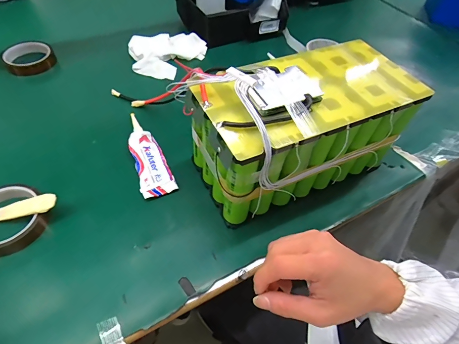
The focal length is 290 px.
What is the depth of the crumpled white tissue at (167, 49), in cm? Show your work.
Edges: (128, 52), (207, 50)
Physical size ≈ 16.7 cm
Size in pixels = √((207 − 128)² + (52 − 50)²) = 79 px
Distance = focal length × physical size ÷ size in pixels = 290 × 16.7 ÷ 79 = 61.3 cm
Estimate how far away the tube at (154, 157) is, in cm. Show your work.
Edges: (131, 113), (164, 195)
Physical size ≈ 13.6 cm
Size in pixels = √((164 − 131)² + (195 − 113)²) = 88 px
Distance = focal length × physical size ÷ size in pixels = 290 × 13.6 ÷ 88 = 44.8 cm
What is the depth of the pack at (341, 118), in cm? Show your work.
Edges: (201, 178), (428, 85)
Physical size ≈ 34.2 cm
Size in pixels = √((428 − 201)² + (178 − 85)²) = 245 px
Distance = focal length × physical size ÷ size in pixels = 290 × 34.2 ÷ 245 = 40.5 cm
